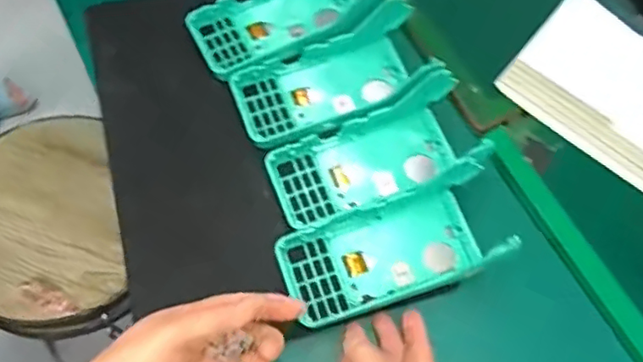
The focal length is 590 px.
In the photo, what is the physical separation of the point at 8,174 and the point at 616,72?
2.369 feet

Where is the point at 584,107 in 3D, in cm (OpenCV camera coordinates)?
(24.2, -6.8, 53.3)

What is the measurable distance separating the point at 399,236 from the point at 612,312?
18.7cm

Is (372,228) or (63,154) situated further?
(63,154)

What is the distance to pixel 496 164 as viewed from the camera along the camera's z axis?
0.51 meters

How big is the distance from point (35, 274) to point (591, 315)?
627 millimetres

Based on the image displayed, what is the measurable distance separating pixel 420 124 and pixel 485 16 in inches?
5.53

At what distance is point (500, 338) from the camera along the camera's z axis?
50.7 cm

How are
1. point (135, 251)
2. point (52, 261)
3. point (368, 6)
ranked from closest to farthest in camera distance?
point (135, 251) → point (368, 6) → point (52, 261)

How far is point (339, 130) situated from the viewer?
1.646 ft

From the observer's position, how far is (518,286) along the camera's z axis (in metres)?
0.51

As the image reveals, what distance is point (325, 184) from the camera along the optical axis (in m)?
0.49

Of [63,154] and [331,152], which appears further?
[63,154]

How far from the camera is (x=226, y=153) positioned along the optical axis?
1.596 ft

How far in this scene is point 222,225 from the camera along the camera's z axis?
0.49 meters

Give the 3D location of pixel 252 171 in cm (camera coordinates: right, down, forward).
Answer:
(-5.8, -0.8, 49.4)

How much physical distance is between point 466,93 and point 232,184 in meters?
0.22

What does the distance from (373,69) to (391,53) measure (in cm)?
2.4

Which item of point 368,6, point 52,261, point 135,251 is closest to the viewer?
point 135,251

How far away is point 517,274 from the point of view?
1.684 ft

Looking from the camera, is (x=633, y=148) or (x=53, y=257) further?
(x=53, y=257)

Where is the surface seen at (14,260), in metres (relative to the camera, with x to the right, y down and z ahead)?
(-0.377, 0.098, 0.731)

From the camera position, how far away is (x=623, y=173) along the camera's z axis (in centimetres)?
50.9
